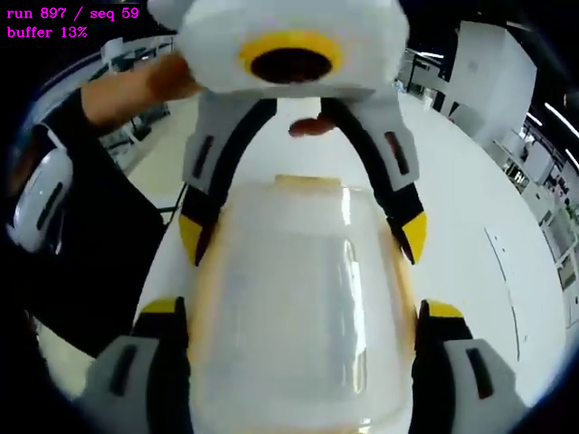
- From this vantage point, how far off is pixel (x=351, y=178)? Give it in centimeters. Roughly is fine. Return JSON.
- {"value_cm": 32}
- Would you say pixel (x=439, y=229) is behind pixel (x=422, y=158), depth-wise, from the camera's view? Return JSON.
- {"value": false}
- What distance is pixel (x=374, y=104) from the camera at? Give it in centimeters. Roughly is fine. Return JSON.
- {"value_cm": 8}
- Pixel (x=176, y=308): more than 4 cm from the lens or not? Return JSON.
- {"value": true}
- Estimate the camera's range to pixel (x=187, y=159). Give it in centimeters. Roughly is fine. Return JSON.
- {"value_cm": 9}
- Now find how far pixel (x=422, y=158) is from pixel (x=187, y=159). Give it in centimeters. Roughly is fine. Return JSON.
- {"value_cm": 51}
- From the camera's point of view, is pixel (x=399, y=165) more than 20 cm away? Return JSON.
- {"value": false}
